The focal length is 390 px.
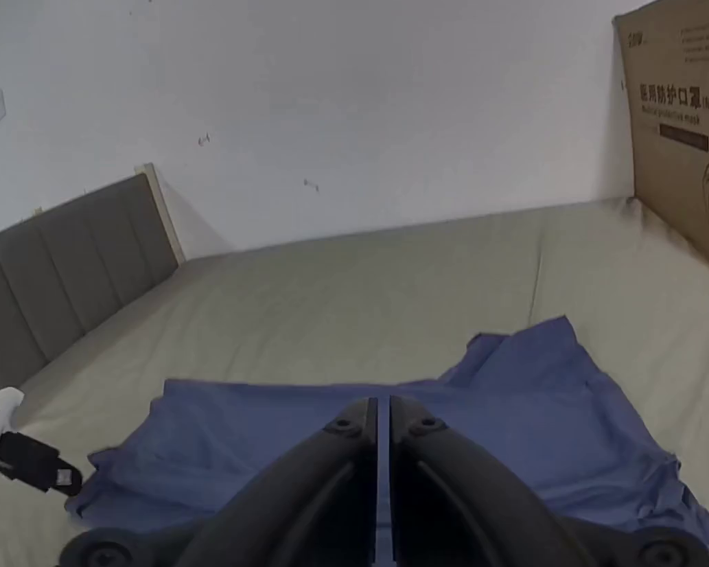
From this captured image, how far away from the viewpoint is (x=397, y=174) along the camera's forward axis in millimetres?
1054

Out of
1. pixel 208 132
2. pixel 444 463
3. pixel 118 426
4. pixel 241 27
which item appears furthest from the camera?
pixel 208 132

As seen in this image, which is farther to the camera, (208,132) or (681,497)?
(208,132)

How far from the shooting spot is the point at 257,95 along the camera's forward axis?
1.045 meters

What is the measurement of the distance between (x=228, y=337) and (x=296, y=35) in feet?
2.701

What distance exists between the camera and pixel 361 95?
3.202 feet

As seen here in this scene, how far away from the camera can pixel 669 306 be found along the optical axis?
17.97 inches

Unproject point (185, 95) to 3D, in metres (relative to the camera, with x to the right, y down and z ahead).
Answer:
(-0.564, -0.597, 1.099)

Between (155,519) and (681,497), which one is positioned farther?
(155,519)

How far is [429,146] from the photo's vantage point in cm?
99.5

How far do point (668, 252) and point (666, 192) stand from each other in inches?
8.23

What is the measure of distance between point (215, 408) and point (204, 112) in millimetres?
969

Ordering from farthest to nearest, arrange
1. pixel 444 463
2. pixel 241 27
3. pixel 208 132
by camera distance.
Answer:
1. pixel 208 132
2. pixel 241 27
3. pixel 444 463

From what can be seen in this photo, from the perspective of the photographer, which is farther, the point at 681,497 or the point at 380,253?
the point at 380,253

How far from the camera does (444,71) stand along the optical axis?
2.922 feet

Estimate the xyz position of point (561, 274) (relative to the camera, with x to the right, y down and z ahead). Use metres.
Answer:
(0.370, -0.009, 0.634)

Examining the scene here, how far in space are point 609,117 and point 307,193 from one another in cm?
90.2

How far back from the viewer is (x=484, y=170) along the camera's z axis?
0.986 meters

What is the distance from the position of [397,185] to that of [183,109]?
29.65 inches

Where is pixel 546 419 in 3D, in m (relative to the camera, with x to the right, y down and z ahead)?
(0.202, 0.150, 0.371)

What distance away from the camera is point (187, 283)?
1113 millimetres

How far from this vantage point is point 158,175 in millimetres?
1267

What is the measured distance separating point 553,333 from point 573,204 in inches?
25.11
